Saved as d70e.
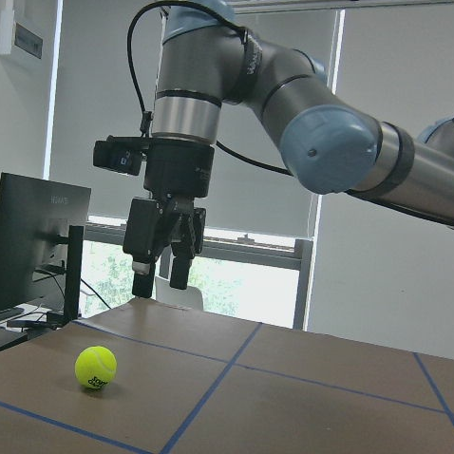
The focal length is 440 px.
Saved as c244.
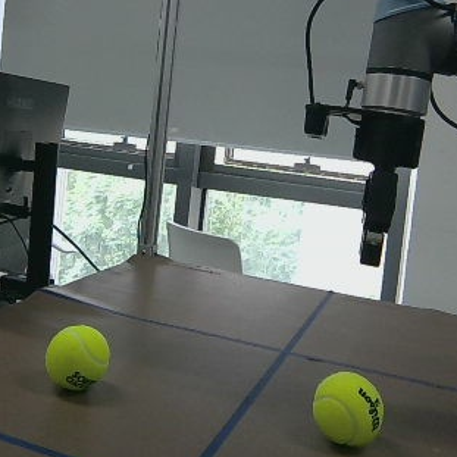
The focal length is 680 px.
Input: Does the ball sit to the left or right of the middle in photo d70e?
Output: left
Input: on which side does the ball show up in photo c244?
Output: right
